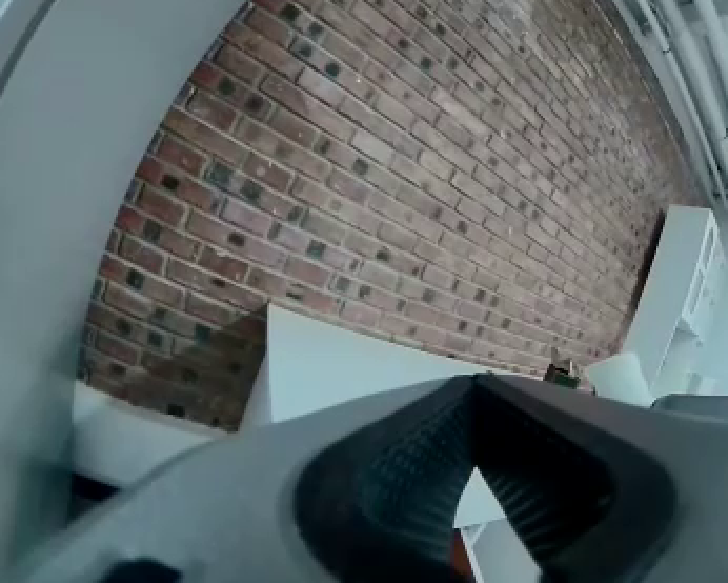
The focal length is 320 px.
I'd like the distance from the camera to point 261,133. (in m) 0.696m
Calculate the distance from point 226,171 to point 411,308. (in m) 0.612m
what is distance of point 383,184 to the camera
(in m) 0.815m
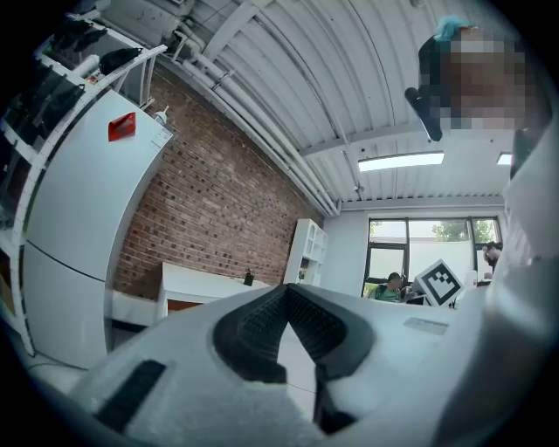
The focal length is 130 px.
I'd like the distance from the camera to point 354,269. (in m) 2.589m
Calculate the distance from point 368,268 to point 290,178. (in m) 2.704m
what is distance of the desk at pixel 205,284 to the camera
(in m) 0.888m
